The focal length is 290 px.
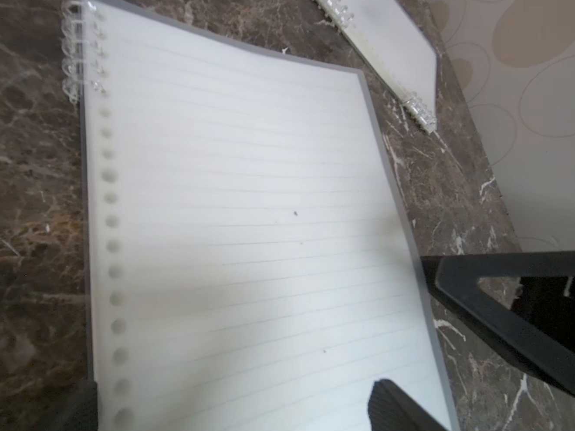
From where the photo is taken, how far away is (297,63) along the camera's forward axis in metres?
0.243

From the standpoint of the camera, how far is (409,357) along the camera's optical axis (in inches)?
8.70

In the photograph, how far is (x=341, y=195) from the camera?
0.218 m

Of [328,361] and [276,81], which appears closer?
[328,361]

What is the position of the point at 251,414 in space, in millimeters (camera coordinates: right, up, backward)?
(-17, -85, -128)

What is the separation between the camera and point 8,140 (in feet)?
0.318

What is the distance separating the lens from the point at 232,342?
13.1 centimetres

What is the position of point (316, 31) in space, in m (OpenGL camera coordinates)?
(0.023, 0.153, -0.279)

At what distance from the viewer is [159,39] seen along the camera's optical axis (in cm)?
15.6

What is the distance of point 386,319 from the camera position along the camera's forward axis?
21.1cm

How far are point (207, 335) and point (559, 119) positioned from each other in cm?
61.6

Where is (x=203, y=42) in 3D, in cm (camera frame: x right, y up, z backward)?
(-5.3, 10.0, -17.9)

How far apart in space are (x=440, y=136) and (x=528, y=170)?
9.41 inches

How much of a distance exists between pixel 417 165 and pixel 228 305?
0.275 metres

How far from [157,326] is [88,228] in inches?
1.89

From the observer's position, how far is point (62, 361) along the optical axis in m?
0.090

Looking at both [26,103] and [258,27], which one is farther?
[258,27]

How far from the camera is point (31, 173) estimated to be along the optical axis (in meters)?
0.099

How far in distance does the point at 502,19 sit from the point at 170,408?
2.279 feet

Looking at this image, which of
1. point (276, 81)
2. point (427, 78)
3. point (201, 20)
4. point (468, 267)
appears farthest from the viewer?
point (427, 78)

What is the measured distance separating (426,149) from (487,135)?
28.7cm

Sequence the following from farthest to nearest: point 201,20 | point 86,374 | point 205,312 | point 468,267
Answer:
point 201,20, point 468,267, point 205,312, point 86,374

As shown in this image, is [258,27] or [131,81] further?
[258,27]
